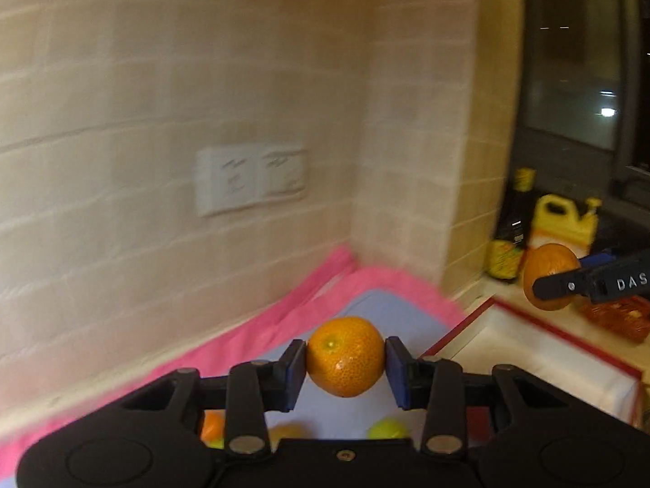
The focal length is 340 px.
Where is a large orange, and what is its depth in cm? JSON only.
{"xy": [344, 354], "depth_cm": 13.5}
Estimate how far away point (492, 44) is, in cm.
45.2
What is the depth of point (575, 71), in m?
0.54
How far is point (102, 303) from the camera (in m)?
0.33
